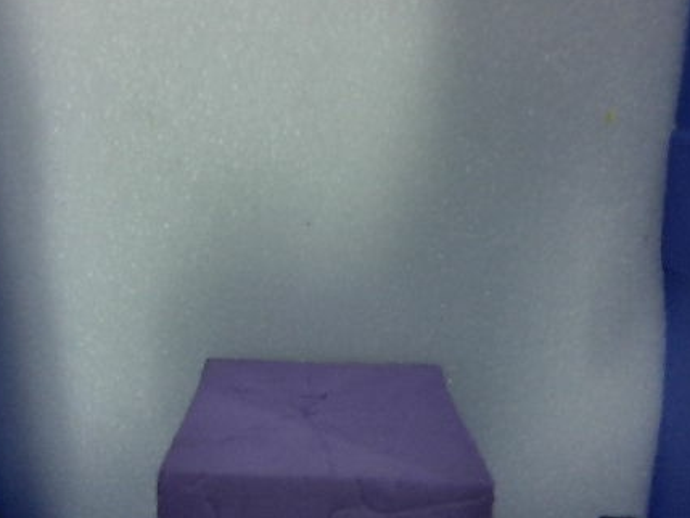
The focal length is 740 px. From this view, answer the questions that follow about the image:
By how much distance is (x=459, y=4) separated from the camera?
0.545 feet

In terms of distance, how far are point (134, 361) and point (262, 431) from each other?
52 millimetres

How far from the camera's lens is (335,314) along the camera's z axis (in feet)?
0.594

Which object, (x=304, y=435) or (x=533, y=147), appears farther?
(x=533, y=147)

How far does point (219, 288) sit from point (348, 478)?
66mm

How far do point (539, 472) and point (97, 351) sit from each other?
0.116 metres

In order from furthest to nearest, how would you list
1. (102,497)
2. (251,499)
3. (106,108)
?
(102,497), (106,108), (251,499)

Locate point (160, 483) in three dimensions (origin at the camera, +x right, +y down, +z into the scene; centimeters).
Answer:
(-3.3, 3.9, 12.9)

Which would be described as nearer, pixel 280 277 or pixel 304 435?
pixel 304 435

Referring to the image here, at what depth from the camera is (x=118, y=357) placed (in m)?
0.181

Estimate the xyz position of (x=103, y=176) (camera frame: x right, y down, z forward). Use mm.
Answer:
(-56, -19, 171)

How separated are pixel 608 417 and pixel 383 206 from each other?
0.080m

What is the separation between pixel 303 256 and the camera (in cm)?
17.7

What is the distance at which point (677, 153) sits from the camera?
173mm

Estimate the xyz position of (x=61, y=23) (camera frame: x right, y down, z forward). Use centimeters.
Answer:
(-6.2, -5.2, 16.3)

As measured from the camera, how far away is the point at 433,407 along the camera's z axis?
6.30 inches

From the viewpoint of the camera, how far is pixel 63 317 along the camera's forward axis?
0.178m

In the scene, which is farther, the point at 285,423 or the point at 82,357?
the point at 82,357

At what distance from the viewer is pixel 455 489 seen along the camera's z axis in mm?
129

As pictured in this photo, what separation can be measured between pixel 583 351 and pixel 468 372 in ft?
0.094

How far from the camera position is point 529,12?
6.58 inches

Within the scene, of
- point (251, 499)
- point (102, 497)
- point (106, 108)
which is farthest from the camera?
point (102, 497)

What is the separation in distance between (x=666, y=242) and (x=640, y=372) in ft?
0.110
